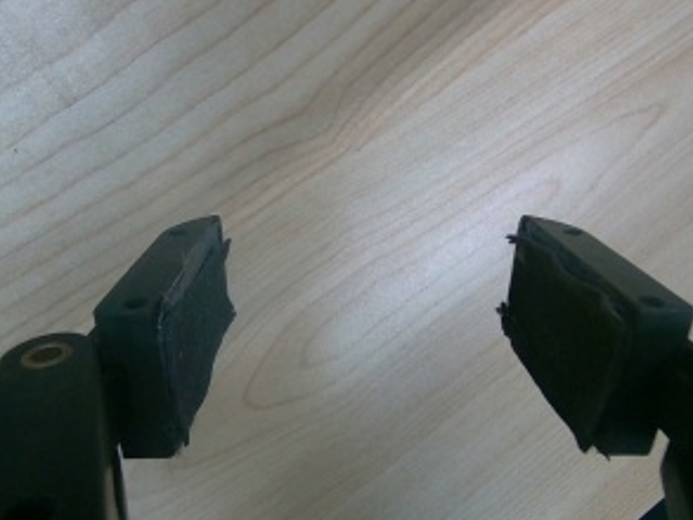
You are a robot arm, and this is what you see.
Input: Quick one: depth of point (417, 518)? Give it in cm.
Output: The camera is 17.3 centimeters from point (417, 518).
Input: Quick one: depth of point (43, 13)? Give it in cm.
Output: The camera is 13.6 centimeters from point (43, 13).
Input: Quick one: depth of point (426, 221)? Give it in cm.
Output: The camera is 16.5 centimeters from point (426, 221).
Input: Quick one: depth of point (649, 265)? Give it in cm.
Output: The camera is 18.6 centimeters from point (649, 265).
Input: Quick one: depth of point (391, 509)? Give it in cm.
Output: The camera is 17.0 centimeters from point (391, 509).
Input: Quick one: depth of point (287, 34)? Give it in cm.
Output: The camera is 15.1 centimeters from point (287, 34).
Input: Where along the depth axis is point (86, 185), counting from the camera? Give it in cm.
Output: 14.2 centimeters, roughly.
